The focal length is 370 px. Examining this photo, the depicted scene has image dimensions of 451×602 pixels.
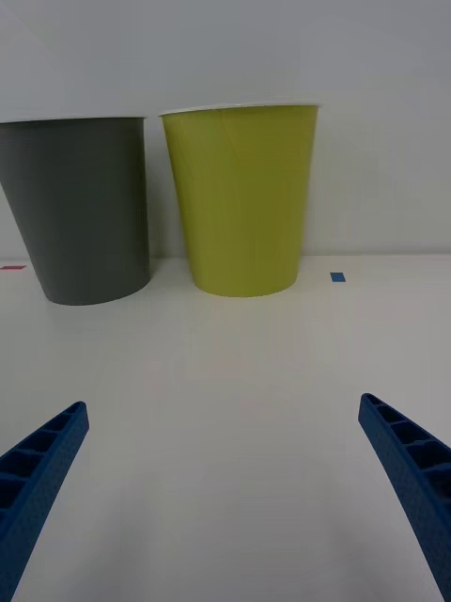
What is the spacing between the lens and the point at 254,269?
0.480m

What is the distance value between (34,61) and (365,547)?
69.0cm

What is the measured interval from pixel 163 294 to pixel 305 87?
14.22 inches

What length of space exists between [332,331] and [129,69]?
468 mm

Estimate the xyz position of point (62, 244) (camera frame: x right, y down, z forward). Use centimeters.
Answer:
(-20.0, -7.1, 45.4)

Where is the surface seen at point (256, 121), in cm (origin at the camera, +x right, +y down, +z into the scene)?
(3.5, -19.2, 39.2)

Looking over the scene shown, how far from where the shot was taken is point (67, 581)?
0.621ft

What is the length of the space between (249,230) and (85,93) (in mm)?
343

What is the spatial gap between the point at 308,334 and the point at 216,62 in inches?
15.95

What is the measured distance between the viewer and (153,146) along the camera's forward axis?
582 mm

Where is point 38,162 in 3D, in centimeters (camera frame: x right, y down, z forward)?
(-20.4, -15.3, 40.1)

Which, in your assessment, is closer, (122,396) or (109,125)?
(122,396)

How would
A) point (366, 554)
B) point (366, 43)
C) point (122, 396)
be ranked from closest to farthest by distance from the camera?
1. point (366, 554)
2. point (122, 396)
3. point (366, 43)

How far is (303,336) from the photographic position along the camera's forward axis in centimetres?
40.0

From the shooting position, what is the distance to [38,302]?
20.37 inches

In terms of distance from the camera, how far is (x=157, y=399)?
0.317 m

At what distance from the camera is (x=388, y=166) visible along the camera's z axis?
570 mm

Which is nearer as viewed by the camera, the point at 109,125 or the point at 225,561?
the point at 225,561

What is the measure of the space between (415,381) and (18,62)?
66.9 cm

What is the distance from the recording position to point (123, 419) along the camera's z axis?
0.296 m

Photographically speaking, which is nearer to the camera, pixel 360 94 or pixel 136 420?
pixel 136 420

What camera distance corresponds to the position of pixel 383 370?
338 millimetres

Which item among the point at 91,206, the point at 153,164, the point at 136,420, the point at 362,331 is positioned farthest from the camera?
the point at 153,164
